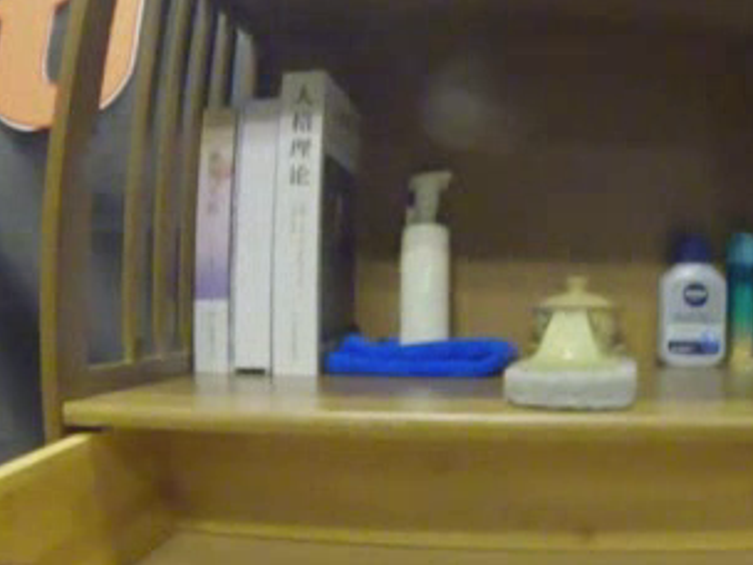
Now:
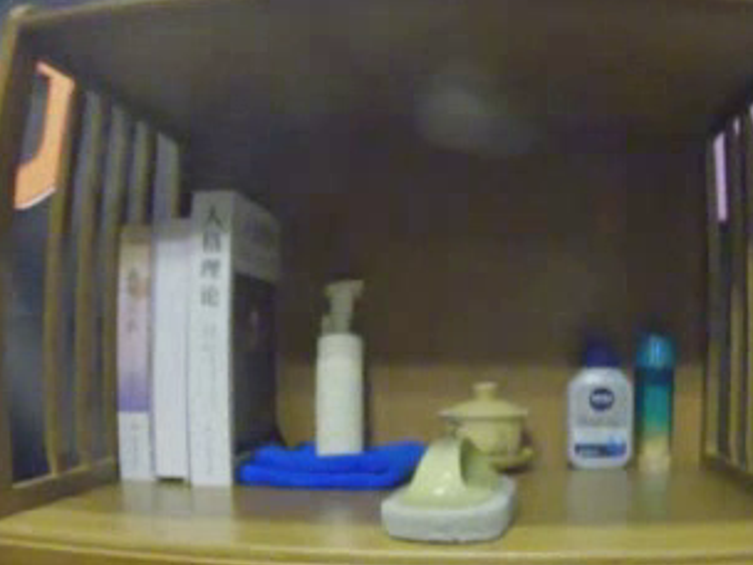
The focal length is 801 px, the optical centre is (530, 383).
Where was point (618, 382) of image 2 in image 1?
[711, 279]
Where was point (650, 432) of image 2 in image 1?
[741, 332]
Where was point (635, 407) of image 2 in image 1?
[727, 306]
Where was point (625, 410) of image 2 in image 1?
[718, 307]
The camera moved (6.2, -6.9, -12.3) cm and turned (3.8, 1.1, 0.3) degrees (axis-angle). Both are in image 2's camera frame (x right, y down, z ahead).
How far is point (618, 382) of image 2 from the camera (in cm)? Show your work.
In image 1: (711, 279)
Lens distortion: too large to triangulate
Estimated depth ≈ 82.4 cm
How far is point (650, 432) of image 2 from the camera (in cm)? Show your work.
In image 1: (741, 332)
Lens distortion: too large to triangulate
Estimated depth ≈ 83.4 cm
